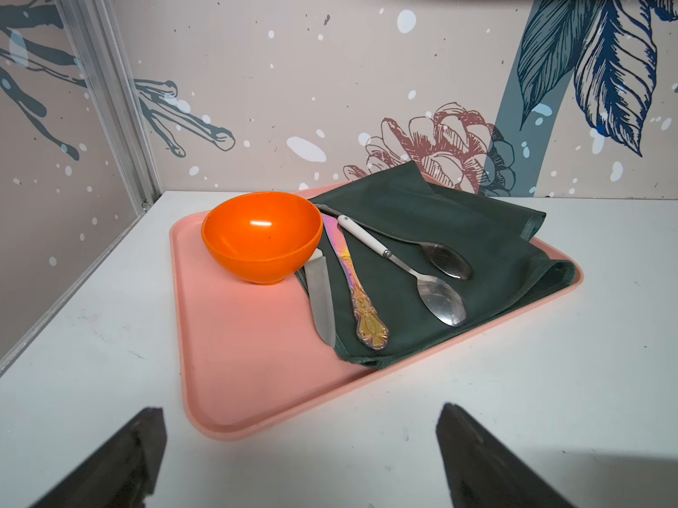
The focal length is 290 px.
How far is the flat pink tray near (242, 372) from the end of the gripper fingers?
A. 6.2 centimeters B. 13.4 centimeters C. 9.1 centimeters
B.
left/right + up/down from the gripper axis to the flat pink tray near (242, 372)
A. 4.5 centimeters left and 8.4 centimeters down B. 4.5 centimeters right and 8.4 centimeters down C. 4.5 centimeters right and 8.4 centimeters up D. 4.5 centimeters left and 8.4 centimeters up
A.
